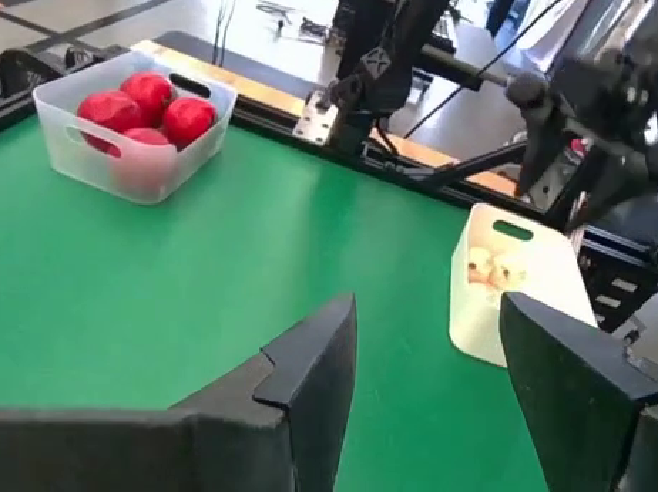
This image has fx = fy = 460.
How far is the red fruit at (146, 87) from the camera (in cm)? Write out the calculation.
Actual span ≈ 5.5 cm
Endpoints: (136, 74), (163, 110)
Apparent span = sqrt((163 - 136)^2 + (110 - 74)^2) = 45 px
Depth = focal length * actual span / apparent span = 460 * 5.5 / 45 = 56.2 cm
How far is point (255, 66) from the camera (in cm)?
246.6
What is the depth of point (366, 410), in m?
0.41
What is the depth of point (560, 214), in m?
0.75
